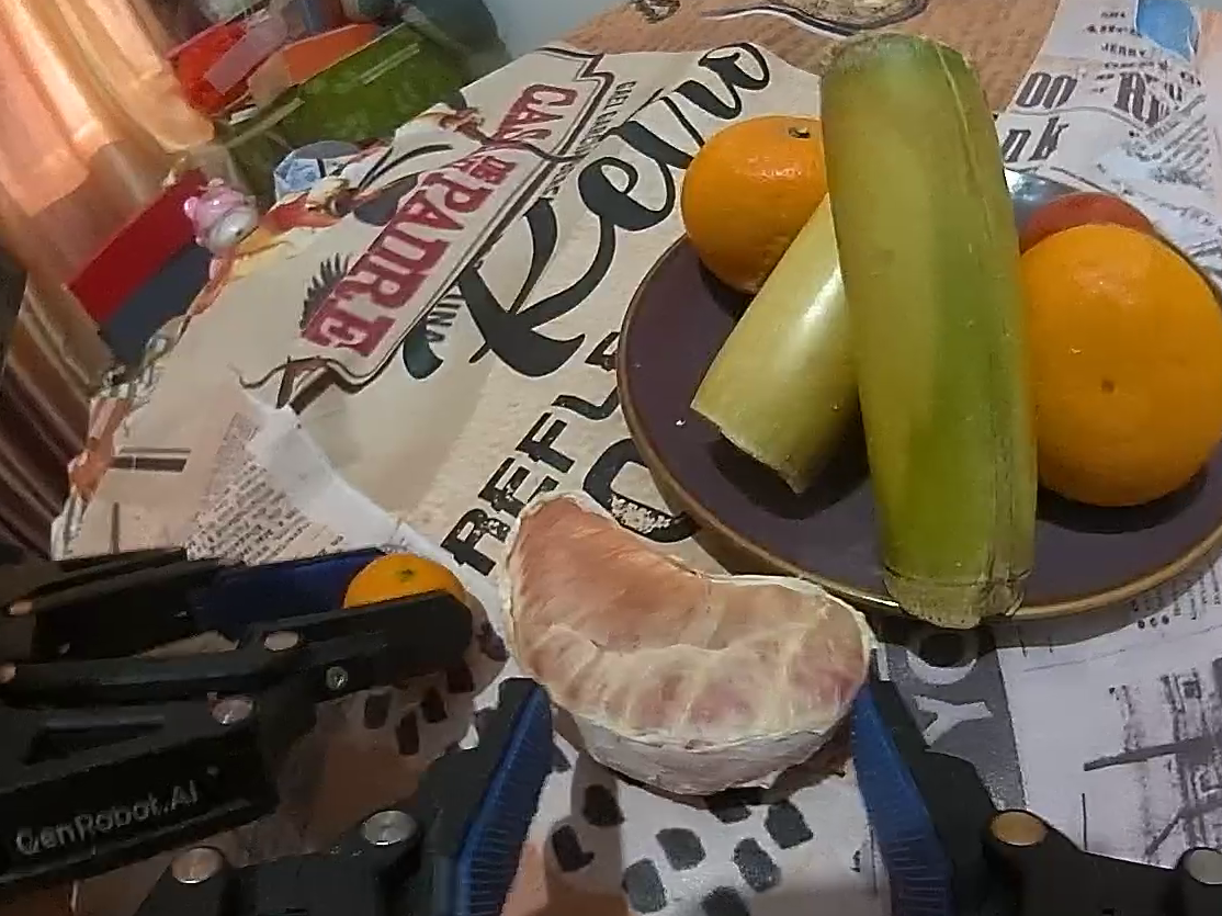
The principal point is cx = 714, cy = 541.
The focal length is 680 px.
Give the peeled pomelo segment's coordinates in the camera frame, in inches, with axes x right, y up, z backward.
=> (0.0, -1.1, -4.7)
